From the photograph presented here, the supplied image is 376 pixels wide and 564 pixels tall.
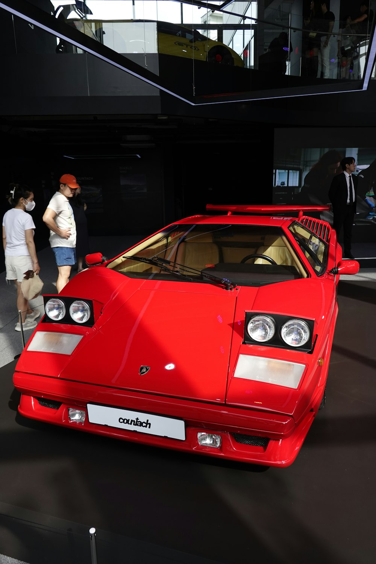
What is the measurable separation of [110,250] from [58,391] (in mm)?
6780

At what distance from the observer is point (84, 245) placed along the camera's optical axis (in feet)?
21.9

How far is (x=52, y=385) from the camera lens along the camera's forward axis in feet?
6.46

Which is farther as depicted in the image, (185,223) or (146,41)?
(146,41)

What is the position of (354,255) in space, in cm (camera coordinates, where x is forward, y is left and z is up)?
(768, -323, 52)

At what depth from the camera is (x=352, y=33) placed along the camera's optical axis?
6.07m

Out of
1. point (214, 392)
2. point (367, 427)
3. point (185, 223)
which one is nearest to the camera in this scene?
point (214, 392)

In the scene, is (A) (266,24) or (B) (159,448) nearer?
(B) (159,448)

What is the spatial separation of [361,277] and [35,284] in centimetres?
453

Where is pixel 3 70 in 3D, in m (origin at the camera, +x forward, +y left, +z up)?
(5.82, 2.71, 3.11)

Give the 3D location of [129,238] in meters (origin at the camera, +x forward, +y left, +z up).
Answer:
(10.42, 1.53, 1.14)

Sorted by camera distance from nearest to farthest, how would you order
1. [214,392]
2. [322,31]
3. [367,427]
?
[214,392], [367,427], [322,31]

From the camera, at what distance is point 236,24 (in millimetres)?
6629

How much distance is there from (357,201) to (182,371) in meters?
8.70

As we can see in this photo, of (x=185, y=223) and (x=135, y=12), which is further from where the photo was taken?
(x=135, y=12)

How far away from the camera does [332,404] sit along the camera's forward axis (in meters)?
2.50

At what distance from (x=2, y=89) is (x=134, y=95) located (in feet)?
6.29

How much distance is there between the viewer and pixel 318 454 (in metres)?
2.06

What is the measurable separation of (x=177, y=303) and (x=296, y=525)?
1.22 meters

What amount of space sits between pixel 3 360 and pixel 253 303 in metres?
2.32

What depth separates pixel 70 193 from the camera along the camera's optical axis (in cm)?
434

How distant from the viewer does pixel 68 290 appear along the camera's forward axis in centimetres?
255

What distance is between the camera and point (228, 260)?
2.98 metres
